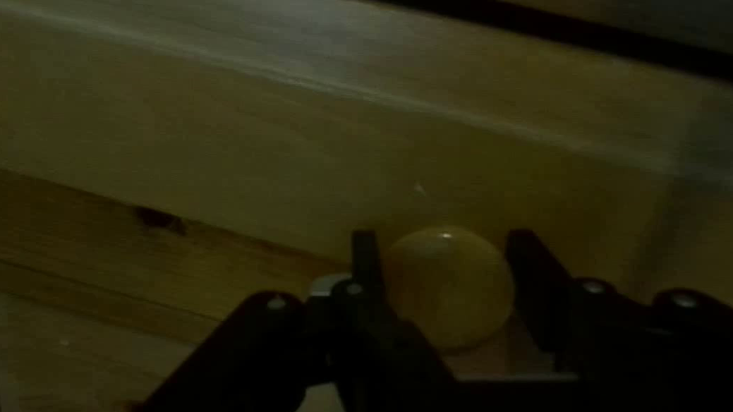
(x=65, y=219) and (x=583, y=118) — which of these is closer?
(x=583, y=118)

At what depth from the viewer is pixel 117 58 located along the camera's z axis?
0.164 meters

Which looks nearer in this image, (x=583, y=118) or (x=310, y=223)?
(x=583, y=118)

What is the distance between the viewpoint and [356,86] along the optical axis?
0.518ft

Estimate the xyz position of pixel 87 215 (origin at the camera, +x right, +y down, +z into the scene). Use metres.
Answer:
(-0.106, 0.004, 0.193)

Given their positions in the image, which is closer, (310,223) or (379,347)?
(379,347)

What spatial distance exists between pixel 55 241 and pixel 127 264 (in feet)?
0.101

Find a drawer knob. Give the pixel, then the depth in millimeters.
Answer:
[449,291], 167 millimeters

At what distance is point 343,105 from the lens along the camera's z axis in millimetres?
160

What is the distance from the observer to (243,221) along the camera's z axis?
181 millimetres

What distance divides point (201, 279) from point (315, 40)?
10.1cm

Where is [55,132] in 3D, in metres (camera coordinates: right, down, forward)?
(-0.109, -0.026, 0.178)

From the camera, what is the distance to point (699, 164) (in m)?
0.154

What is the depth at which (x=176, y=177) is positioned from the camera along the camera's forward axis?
0.584ft

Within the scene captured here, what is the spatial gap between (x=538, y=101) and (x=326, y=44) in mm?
65

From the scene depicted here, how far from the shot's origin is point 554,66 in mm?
150

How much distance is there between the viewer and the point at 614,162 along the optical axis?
15.6cm

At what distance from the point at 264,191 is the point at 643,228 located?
0.121 metres
